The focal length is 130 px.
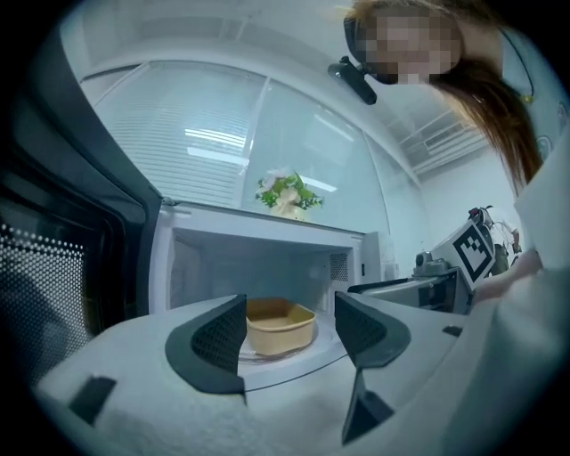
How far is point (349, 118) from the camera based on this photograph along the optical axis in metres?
1.13

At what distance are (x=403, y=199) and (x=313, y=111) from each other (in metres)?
1.38

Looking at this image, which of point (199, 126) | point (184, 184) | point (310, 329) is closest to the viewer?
point (310, 329)

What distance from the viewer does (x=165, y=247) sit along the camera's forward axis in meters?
0.11

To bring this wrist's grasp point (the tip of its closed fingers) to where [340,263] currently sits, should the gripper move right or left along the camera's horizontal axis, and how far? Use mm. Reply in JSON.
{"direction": "right", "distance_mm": 95}

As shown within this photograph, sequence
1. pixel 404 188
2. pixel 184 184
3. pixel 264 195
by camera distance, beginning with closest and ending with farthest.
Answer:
1. pixel 264 195
2. pixel 184 184
3. pixel 404 188

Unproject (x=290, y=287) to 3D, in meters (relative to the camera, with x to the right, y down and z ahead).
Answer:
(0.002, 0.193, 0.417)

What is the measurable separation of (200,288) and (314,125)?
109.7cm

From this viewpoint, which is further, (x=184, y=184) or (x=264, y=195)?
(x=184, y=184)

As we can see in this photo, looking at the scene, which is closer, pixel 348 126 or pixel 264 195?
pixel 264 195

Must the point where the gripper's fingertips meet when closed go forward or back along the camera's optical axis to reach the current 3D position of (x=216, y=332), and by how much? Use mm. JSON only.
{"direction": "back", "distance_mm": 60}

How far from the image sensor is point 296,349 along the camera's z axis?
16.9 cm

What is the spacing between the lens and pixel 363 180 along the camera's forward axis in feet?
2.93

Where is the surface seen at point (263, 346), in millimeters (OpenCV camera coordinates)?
(-38, 165, 150)

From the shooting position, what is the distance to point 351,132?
1055mm

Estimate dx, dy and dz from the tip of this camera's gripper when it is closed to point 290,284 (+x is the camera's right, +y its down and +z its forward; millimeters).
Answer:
(-6, 131, 309)

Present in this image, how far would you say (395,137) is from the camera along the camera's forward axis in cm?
203.5

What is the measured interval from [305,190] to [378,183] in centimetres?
101.9

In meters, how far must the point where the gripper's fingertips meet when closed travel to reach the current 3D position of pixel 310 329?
0.13

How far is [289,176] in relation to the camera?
319mm

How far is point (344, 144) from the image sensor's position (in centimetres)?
90.4

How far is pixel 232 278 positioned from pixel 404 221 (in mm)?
1589

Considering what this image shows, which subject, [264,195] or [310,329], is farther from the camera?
[264,195]

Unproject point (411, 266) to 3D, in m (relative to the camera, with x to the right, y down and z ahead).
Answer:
(1.200, 0.383, 1.041)

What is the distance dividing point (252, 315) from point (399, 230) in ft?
4.39

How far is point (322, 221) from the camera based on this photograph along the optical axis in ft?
2.02

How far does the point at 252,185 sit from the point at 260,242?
1.242ft
